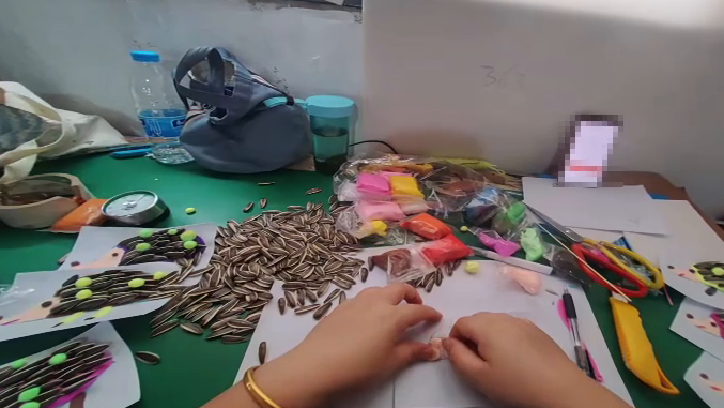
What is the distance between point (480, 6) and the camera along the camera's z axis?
1.348 ft

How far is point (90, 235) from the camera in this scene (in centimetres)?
48.9

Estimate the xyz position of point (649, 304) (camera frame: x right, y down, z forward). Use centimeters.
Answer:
(35.8, 16.8, 38.7)

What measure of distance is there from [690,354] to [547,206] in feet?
0.952

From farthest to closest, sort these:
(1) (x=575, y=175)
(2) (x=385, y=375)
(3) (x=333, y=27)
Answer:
(1) (x=575, y=175) > (3) (x=333, y=27) > (2) (x=385, y=375)

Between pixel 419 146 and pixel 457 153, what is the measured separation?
0.076 m

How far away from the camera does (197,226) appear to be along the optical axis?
490 mm

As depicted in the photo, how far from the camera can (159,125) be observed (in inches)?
23.54

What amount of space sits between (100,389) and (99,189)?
0.385 meters

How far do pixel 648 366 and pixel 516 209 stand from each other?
0.267 m

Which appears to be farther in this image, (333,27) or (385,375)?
(333,27)

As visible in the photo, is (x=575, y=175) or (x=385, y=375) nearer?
(x=385, y=375)

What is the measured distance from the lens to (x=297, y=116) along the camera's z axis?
569 millimetres

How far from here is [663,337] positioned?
353 millimetres

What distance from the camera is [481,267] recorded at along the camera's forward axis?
439 millimetres

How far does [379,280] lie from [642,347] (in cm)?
29.4

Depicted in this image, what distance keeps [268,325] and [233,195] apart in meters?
0.277

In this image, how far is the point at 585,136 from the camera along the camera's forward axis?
53.2 centimetres

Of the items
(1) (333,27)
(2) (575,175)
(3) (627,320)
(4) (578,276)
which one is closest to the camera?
(3) (627,320)

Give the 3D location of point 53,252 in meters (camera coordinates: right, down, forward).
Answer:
(-0.357, 0.070, 0.493)

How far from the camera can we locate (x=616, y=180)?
561mm

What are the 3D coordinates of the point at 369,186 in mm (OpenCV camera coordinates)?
(14, -36, 498)

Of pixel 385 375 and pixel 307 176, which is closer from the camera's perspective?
pixel 385 375
